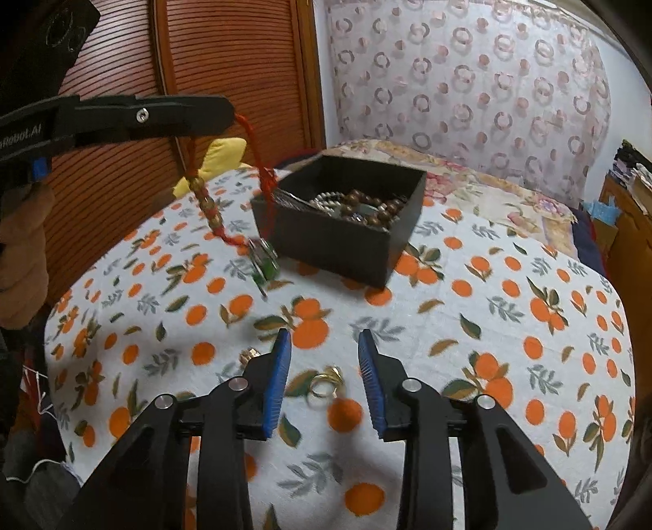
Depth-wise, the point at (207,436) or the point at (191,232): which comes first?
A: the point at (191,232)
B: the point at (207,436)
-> B
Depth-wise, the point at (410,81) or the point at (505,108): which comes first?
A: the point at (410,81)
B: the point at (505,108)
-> B
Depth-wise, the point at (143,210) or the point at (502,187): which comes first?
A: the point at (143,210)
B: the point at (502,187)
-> A
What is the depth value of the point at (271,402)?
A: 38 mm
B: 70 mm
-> B
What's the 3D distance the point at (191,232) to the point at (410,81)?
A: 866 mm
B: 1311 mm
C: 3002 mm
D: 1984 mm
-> D
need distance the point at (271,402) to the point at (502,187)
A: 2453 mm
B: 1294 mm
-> B
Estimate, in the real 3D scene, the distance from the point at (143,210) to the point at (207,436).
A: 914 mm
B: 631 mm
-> A
